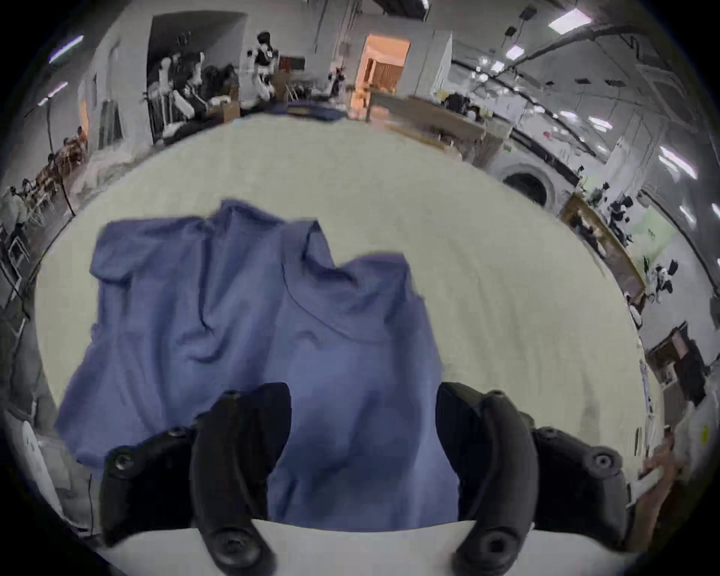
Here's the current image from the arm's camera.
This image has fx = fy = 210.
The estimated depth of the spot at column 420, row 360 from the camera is 15.6 cm.
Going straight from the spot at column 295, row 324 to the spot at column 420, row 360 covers 10.1 cm.
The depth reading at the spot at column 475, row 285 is 23.0 cm.
